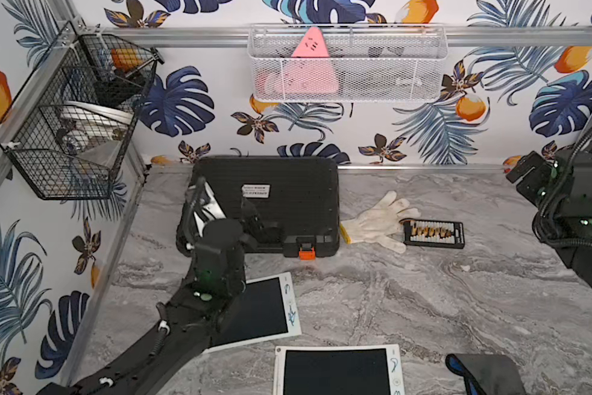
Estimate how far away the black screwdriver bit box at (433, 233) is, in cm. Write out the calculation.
Opposite edges: (401, 231), (465, 235)
Actual span: about 15.2 cm
Span in the image = sqrt((465 - 401)^2 + (235 - 231)^2) = 64 px
Focal length: about 450 px
Distance = focal length * actual span / span in the image = 450 * 15.2 / 64 = 106.9 cm
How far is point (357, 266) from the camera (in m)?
1.047
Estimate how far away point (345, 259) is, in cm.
106.3
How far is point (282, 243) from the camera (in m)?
1.008
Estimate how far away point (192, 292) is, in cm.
64.4
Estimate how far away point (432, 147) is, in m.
1.241
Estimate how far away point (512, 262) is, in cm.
105.6
